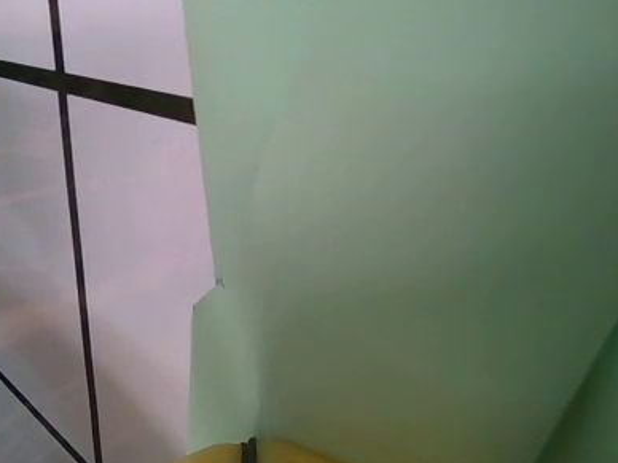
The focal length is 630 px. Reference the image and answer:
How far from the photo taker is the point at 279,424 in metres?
0.092

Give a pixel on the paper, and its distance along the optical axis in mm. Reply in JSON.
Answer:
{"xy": [477, 175], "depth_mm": 63}

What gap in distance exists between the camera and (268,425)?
94mm

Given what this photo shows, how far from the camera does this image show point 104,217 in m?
0.120

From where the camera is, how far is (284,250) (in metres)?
0.084

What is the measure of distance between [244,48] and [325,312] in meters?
0.036

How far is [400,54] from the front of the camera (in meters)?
0.066

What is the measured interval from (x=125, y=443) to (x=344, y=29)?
0.358 feet

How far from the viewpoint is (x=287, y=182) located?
3.17 inches

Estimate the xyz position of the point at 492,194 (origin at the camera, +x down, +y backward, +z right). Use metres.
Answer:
(-0.003, -0.063, 0.017)

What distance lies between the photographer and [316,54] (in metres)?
0.073

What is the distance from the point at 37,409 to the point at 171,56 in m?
0.128

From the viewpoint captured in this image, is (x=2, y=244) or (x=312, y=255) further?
(x=2, y=244)

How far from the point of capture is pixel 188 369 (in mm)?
113

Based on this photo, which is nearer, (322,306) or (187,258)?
(322,306)

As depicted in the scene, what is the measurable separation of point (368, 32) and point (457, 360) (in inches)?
1.43

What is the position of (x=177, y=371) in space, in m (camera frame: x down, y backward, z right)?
(0.026, -0.116, -0.025)

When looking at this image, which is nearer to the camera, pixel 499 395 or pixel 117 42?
pixel 499 395
